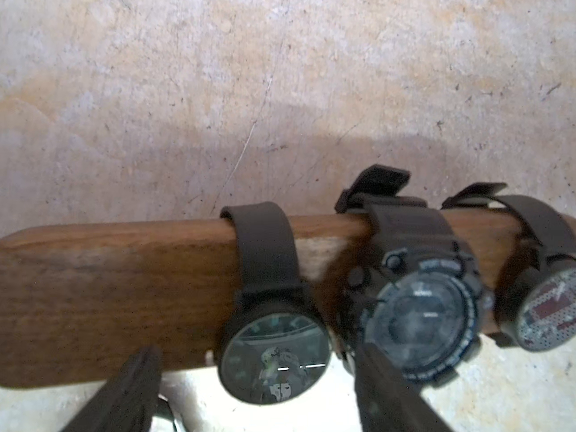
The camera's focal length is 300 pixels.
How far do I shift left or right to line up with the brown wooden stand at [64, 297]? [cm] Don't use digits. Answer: Left by six centimetres.
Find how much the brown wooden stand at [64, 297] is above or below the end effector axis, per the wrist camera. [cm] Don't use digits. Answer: Up by two centimetres.
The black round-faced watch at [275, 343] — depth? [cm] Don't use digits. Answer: Ten centimetres.
